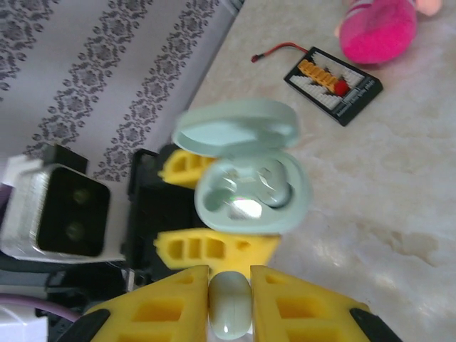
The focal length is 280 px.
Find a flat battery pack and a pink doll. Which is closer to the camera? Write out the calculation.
Flat battery pack: at (334, 85), depth ≈ 37.6 cm
Pink doll: at (377, 24), depth ≈ 31.8 cm
Compare the depths: 31.8 < 37.6
Closer to the camera: pink doll
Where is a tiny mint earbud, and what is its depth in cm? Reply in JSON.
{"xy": [229, 316], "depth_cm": 8.4}
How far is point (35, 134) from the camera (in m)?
0.529
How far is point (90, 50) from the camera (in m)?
0.550
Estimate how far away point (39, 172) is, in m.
0.128
